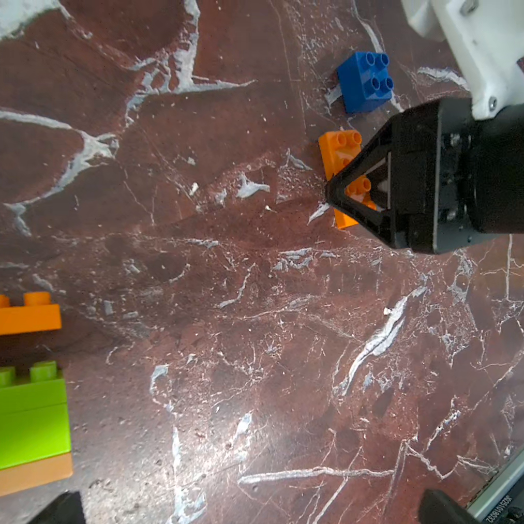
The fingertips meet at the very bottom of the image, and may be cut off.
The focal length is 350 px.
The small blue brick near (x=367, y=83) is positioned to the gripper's right.
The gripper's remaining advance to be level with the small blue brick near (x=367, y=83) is 23.3cm.
